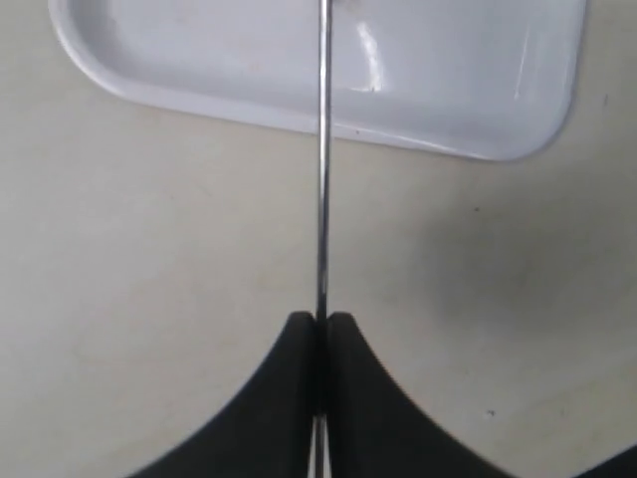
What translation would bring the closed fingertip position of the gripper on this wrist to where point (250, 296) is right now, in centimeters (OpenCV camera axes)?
(-2.8, -0.1, 7.2)

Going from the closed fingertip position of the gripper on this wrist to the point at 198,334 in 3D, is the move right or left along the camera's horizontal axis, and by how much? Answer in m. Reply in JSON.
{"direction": "left", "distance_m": 0.047}

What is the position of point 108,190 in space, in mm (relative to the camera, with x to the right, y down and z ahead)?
(-75, -9, 177)

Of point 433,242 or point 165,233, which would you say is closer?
point 165,233

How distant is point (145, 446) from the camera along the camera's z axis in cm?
18.6

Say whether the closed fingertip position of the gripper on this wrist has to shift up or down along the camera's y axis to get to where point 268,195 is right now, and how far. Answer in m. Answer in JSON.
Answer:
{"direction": "up", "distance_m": 0.040}

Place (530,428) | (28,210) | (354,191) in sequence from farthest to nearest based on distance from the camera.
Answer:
(530,428)
(354,191)
(28,210)

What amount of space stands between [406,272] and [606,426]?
13.0 cm

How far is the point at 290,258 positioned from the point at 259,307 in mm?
23

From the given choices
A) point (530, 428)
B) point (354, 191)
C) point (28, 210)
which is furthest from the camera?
point (530, 428)

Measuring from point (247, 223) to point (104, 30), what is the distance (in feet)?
0.269

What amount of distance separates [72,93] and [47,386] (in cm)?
10.4

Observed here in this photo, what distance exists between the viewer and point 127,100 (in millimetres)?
176

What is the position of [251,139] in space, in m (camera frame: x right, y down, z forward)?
(-0.025, -0.029, 0.187)

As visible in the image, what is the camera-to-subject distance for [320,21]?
0.614 feet

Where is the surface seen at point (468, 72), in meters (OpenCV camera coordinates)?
(0.063, -0.060, 0.204)

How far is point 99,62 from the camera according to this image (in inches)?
6.36

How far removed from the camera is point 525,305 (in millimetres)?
221

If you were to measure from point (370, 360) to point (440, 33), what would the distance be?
0.153m

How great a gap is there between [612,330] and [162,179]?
21.4 centimetres

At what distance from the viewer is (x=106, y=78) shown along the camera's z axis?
6.40 inches

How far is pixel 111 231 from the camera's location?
0.178m

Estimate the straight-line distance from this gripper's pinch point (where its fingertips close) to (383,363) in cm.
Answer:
9.7

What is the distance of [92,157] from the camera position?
0.175 metres

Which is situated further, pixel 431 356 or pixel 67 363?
pixel 431 356

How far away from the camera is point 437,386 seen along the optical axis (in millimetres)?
214
